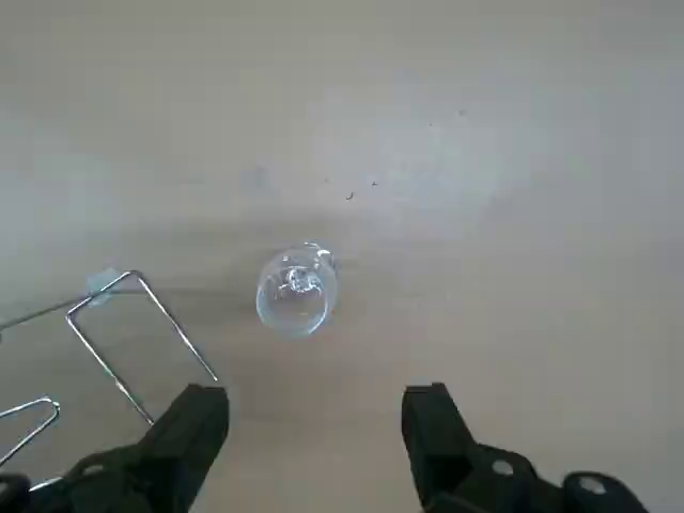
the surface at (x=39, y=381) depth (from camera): 0.566 m
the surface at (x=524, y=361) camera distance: 0.577 m
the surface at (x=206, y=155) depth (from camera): 0.523 m
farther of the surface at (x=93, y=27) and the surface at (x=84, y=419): The surface at (x=84, y=419)
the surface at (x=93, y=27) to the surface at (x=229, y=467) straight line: 0.605 m
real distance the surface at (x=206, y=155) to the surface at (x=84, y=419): 0.408 m
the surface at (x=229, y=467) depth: 0.592 m
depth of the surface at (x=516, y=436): 0.597 m
